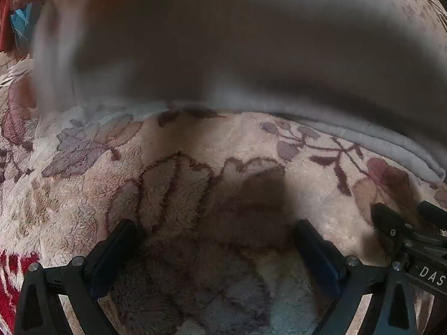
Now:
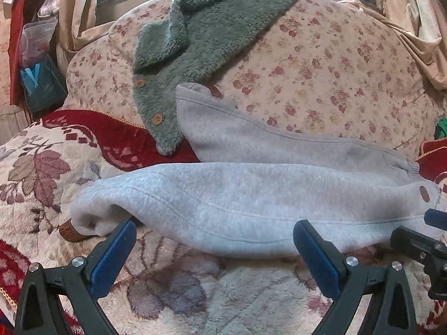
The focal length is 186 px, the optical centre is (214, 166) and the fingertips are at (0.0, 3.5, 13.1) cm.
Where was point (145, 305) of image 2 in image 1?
[145, 314]
